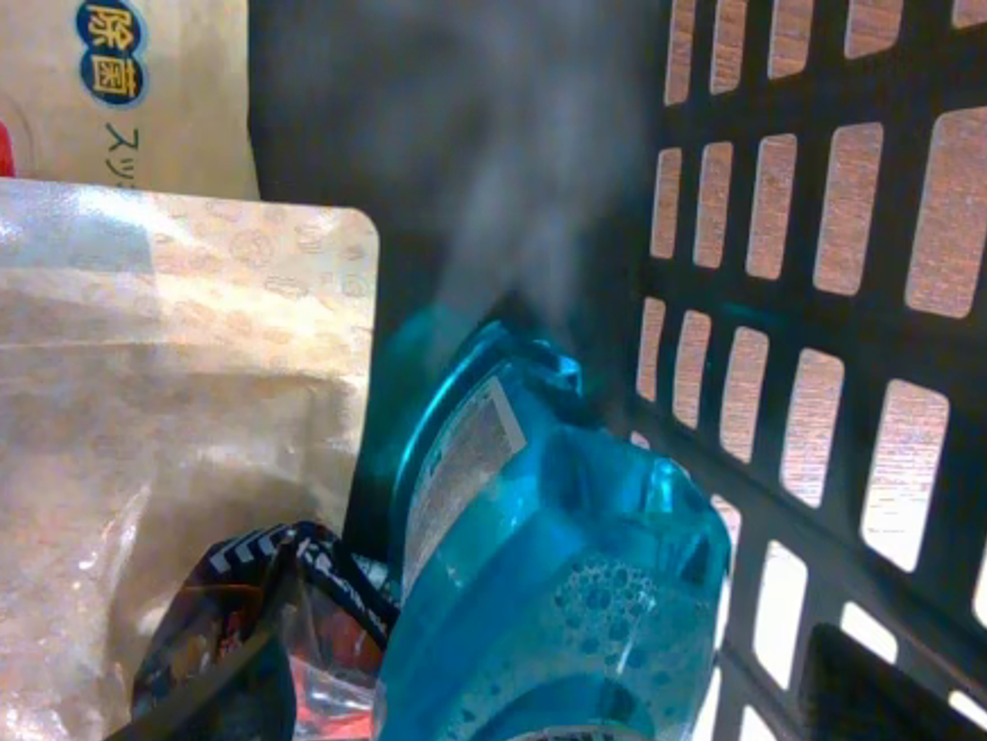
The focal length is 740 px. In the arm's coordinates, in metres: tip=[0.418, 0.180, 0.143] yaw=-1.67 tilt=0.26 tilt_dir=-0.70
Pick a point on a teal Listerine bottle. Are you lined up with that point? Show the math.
Teal Listerine bottle: at (558, 547)
Where the gripper would land: (543, 664)
Error right in the image ≈ 0.002 m
Error up in the image ≈ 0.015 m
Image right, in the arm's axes = (cos(yaw), sin(yaw)) = (cos(-1.67), sin(-1.67)) = (-0.099, -0.995)
Image up, in the arm's axes = (-sin(yaw), cos(yaw)) = (0.995, -0.099)
Move = error right × image right + error up × image up = 0.002 × (-0.099, -0.995) + 0.015 × (0.995, -0.099) = (0.015, -0.003) m
Target = tip + move = (0.418, 0.180) + (0.015, -0.003) = (0.433, 0.177) m
Distance to move = √(0.015² + (-0.003)²) = 0.015 m
Lined up (within 0.02 m)? 0.015 < 0.02, so yes
